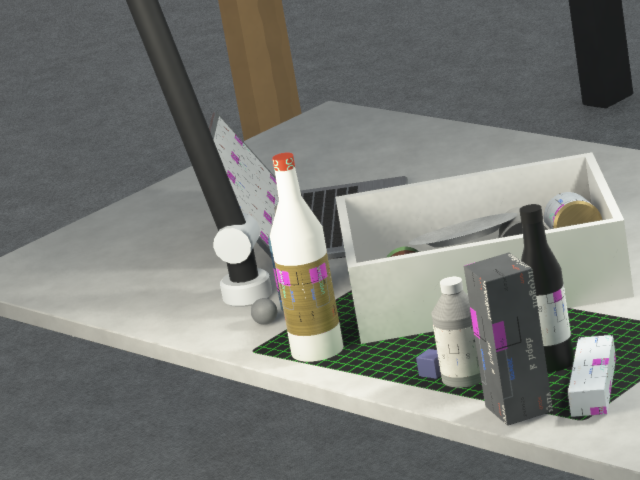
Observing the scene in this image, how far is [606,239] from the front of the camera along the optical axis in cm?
374.7

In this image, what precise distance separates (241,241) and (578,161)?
20.93 inches

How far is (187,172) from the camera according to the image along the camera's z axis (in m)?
4.609

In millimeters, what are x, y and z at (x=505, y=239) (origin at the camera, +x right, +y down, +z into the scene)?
(265, -1, 3743)

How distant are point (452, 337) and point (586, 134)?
2.963 m

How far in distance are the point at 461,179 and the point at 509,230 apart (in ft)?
0.360

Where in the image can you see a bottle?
[455,336]

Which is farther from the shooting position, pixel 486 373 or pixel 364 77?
pixel 364 77

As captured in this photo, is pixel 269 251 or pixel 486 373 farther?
pixel 269 251

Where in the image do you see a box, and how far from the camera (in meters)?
[508, 338], 3.415 meters

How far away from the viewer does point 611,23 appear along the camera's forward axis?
657.3 cm

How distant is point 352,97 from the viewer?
7034 millimetres

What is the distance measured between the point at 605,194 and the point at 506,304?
0.501 meters

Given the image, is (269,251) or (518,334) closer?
(518,334)

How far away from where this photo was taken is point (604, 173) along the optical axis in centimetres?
426.6

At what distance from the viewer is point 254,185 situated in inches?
167.60

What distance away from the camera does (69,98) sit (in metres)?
7.446

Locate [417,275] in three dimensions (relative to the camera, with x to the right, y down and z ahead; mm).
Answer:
(140, 51, 3750)

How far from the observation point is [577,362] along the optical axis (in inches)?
138.37
